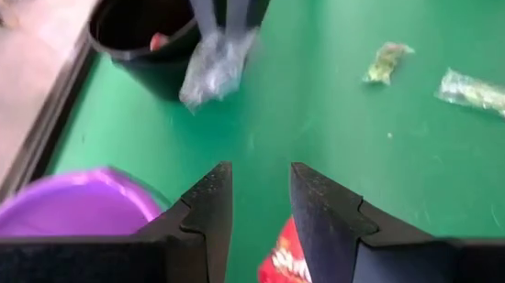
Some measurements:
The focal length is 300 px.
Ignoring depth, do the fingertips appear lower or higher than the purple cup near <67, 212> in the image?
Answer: Higher.
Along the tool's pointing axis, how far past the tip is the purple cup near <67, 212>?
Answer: 0.097 meters.
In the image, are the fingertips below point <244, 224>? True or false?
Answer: False.
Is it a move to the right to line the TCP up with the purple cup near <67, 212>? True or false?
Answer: False.
